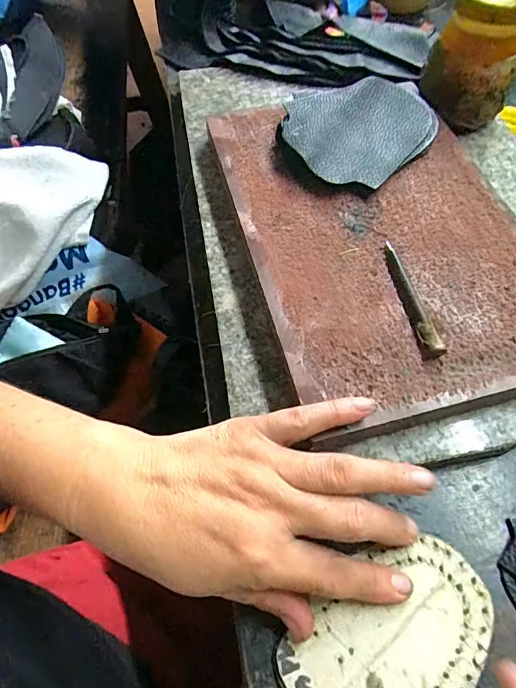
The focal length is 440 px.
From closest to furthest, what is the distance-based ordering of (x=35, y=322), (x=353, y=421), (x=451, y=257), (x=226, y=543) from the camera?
(x=226, y=543) < (x=353, y=421) < (x=451, y=257) < (x=35, y=322)

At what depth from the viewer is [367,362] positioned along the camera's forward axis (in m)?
0.24

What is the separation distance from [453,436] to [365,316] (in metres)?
0.08

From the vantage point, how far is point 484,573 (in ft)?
0.74

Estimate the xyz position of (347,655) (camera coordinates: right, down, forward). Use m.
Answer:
(0.042, 0.145, 0.205)

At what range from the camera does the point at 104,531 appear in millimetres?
196

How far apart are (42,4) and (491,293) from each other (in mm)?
1253

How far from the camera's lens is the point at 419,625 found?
0.21 m

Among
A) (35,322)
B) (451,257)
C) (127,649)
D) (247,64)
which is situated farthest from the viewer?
(35,322)

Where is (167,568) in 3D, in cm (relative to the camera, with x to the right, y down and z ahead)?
(-4.0, 9.9, 19.3)

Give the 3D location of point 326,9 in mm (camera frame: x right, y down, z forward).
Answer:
(79, -387, 506)

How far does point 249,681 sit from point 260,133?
0.35 m

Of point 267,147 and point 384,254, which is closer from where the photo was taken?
point 384,254

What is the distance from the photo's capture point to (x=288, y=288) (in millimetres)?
270

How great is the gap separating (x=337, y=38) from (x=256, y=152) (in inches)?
7.64

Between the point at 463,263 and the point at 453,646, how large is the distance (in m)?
0.21

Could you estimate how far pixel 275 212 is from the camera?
0.30 metres

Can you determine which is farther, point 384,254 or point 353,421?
point 384,254

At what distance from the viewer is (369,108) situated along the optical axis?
13.11 inches

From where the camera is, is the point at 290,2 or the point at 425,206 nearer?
the point at 425,206

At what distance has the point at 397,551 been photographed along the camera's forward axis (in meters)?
0.23

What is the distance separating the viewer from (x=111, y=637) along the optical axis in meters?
0.31

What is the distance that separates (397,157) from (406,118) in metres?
0.04
